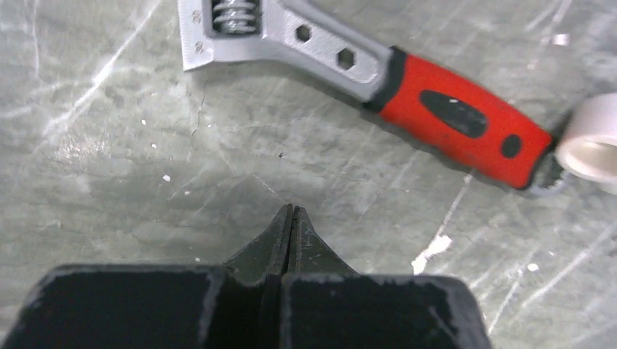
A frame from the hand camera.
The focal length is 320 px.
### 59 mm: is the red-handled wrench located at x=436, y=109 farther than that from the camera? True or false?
True

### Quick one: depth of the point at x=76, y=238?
141 mm

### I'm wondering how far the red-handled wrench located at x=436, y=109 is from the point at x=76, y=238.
174 mm

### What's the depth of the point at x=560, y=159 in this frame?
164 mm

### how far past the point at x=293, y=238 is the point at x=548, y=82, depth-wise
66 mm

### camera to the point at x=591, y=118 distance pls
153 mm

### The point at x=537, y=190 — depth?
177 mm

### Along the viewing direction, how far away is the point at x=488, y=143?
153 mm

